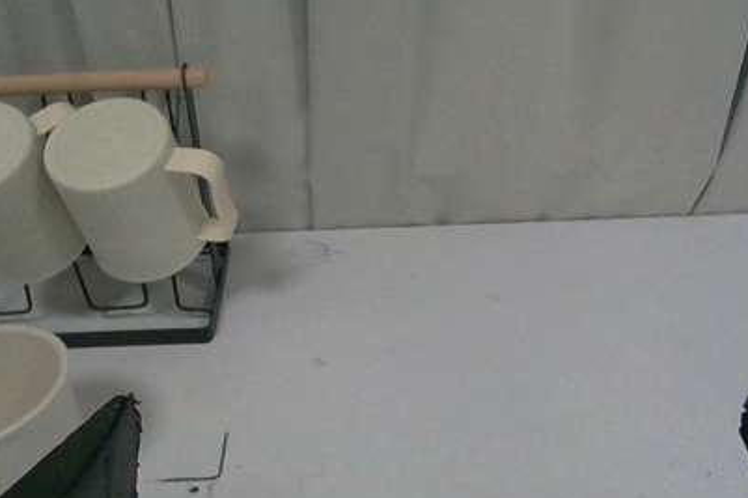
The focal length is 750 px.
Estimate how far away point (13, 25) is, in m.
0.525
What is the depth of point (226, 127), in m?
0.580
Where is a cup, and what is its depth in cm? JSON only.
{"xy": [124, 178], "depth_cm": 42.3}
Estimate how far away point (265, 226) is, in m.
0.653
